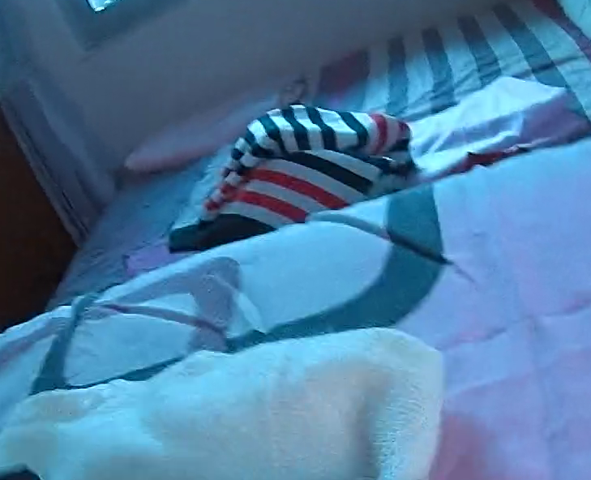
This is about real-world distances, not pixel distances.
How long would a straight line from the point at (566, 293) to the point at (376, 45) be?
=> Looks like 1.656 m.
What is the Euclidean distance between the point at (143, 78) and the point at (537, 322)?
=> 1.889 m
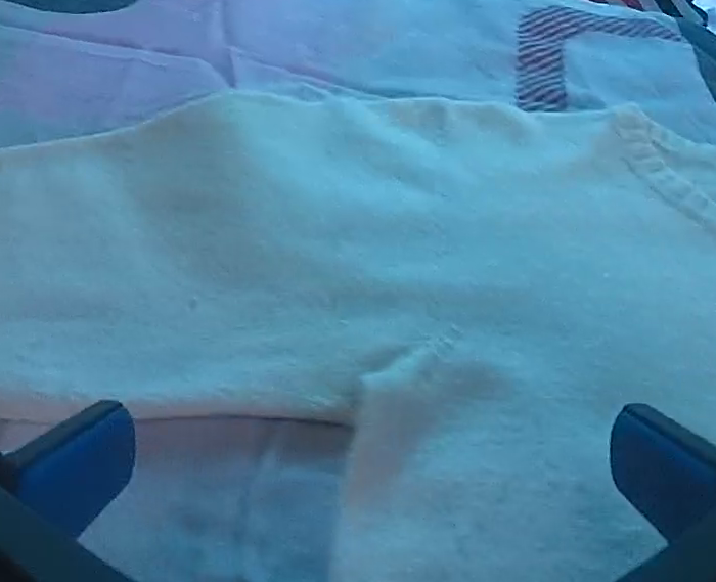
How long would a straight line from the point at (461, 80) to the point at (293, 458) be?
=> Looks like 0.223 m.
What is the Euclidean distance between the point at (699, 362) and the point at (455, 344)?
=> 0.086 m
